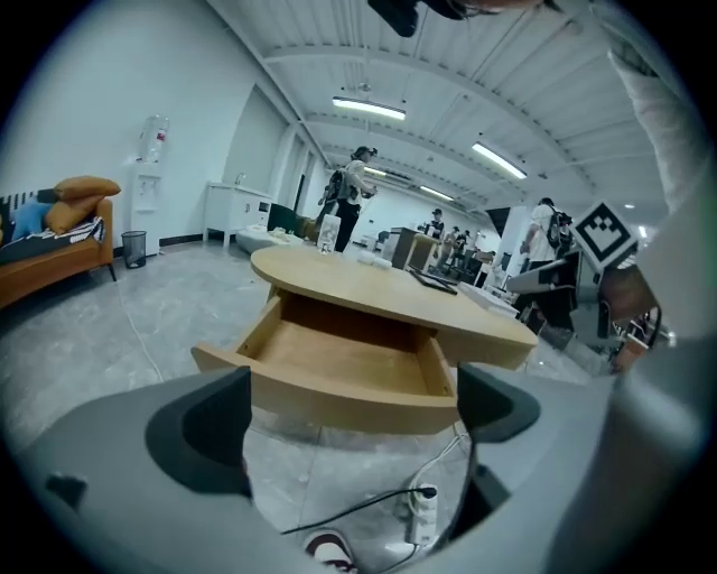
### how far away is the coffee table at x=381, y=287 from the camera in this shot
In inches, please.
16.9 inches

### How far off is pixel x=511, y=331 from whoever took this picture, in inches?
15.2 inches

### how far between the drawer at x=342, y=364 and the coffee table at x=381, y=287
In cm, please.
21.6 centimetres

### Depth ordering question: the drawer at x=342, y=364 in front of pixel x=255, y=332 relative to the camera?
Nope

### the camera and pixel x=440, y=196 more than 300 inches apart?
Nope

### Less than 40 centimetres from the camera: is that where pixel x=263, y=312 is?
Yep

